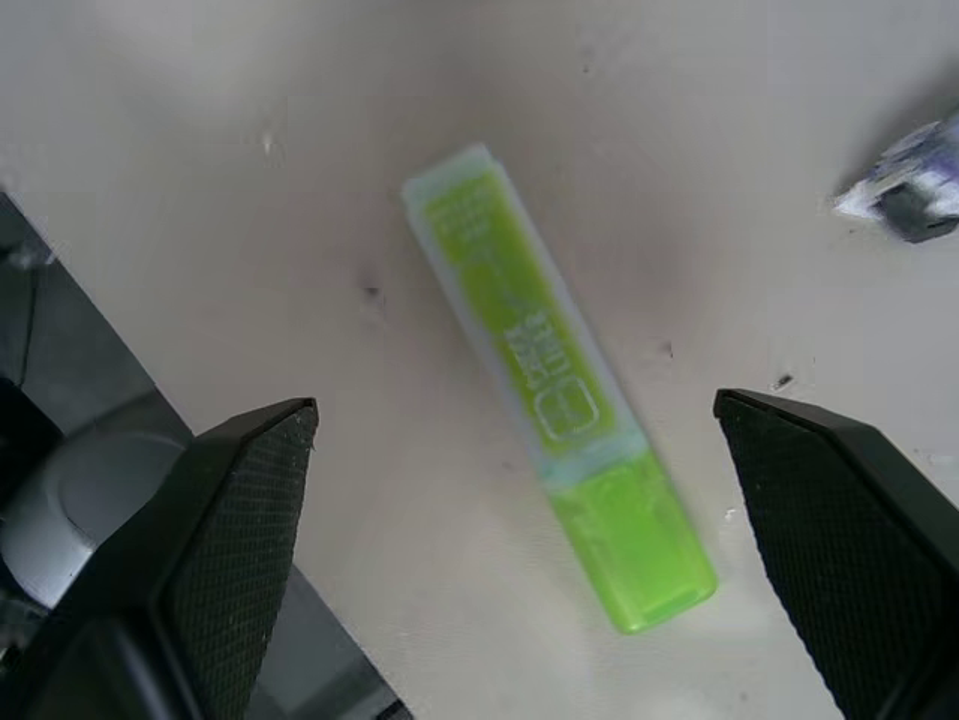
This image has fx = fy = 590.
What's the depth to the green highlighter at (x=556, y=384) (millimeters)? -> Estimated at 135 mm.
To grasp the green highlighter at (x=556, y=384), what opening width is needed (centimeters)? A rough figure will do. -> Something like 2 cm.
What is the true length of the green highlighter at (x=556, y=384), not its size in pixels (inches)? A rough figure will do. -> Maybe 5 in.
